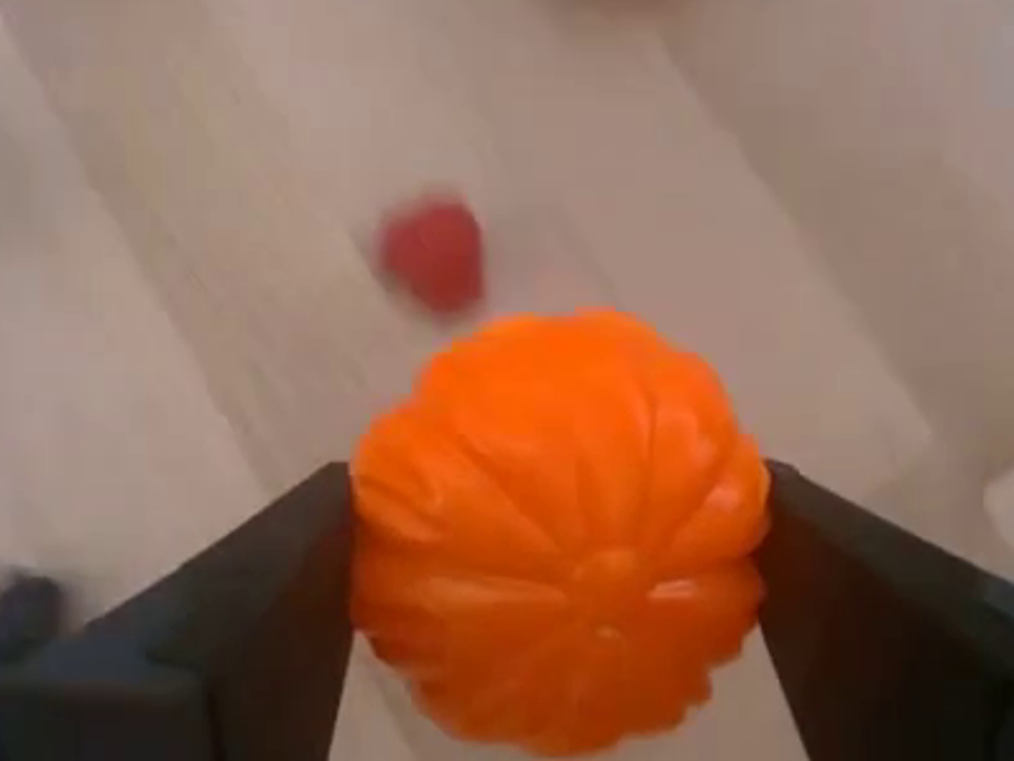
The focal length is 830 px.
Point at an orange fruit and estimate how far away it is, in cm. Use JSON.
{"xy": [558, 529], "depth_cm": 9.0}
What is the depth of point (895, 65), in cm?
21.6
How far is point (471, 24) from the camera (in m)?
0.215
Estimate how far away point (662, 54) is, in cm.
21.5
